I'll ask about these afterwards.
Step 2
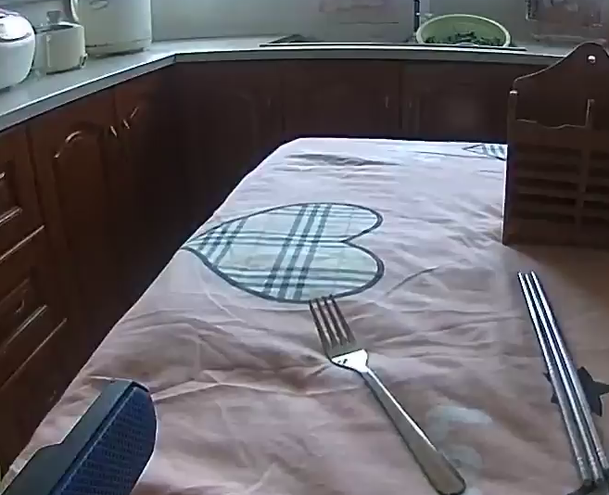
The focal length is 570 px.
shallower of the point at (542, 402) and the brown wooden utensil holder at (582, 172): the point at (542, 402)
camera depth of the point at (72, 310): 51.4 inches
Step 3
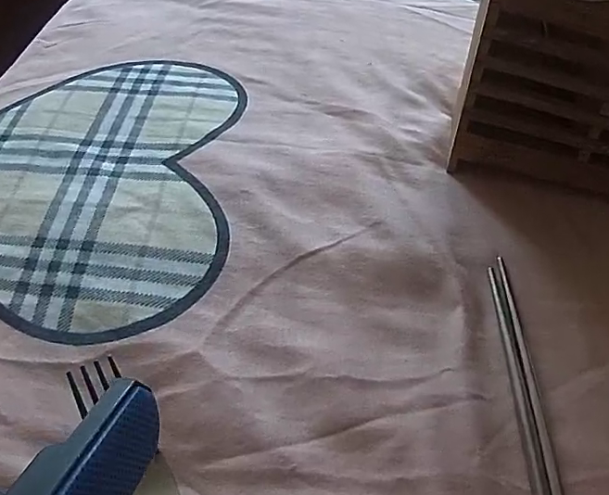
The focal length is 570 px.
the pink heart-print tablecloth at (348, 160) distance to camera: 11.8 inches
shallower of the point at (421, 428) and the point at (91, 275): the point at (421, 428)
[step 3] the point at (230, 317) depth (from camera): 9.1 inches
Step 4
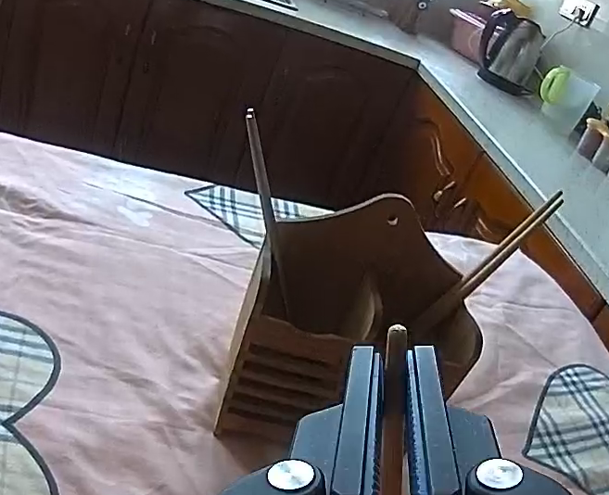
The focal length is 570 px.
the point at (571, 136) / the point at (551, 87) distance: 5.7 inches
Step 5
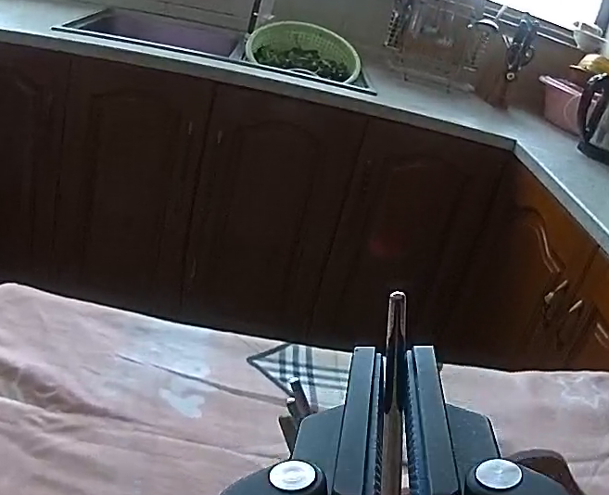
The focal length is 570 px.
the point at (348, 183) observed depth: 52.1 inches
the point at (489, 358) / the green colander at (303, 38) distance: 37.5 inches
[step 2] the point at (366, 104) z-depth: 64.7 inches
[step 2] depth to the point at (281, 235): 21.8 inches
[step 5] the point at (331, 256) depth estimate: 55.7 inches
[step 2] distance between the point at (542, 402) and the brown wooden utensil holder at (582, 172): 9.5 inches
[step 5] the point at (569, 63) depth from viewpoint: 69.1 inches
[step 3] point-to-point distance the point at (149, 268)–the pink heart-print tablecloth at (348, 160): 4.7 inches
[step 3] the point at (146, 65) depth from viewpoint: 14.0 inches
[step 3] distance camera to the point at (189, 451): 7.6 inches
